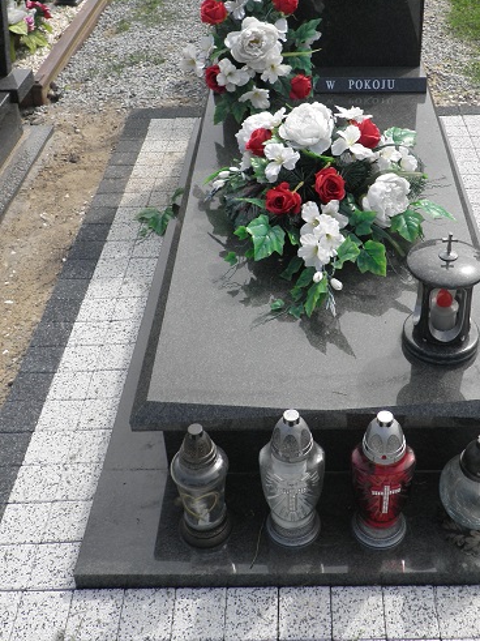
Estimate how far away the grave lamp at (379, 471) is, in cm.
147.4
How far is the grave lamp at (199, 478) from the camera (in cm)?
149.4
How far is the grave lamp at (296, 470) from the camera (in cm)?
149.0
